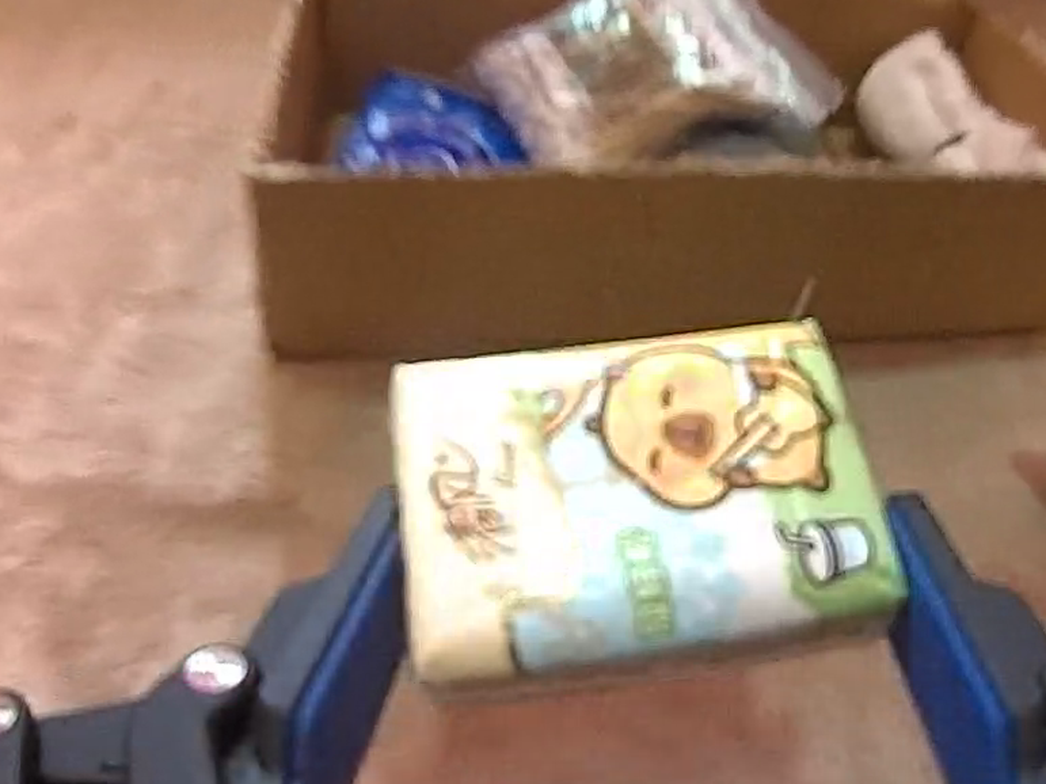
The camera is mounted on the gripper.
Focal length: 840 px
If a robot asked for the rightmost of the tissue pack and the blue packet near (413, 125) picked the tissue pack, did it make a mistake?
no
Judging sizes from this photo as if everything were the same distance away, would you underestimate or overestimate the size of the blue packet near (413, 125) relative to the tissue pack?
underestimate
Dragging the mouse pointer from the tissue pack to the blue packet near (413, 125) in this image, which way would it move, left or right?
left
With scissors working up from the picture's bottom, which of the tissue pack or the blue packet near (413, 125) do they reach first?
the tissue pack
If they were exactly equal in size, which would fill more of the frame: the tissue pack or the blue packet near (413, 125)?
the tissue pack
